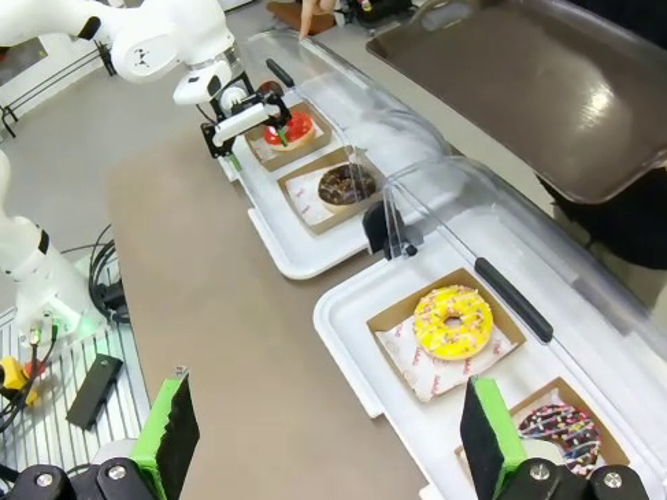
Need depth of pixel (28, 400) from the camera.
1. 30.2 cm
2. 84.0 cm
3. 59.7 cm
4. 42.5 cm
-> 2. 84.0 cm
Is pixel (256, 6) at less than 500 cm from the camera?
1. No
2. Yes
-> 2. Yes
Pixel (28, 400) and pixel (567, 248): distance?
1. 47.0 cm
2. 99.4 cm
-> 2. 99.4 cm
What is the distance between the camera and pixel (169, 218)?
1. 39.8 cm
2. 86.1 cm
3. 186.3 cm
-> 2. 86.1 cm
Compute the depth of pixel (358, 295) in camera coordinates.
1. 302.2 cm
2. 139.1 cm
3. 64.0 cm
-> 3. 64.0 cm
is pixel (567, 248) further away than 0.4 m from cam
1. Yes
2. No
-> 1. Yes
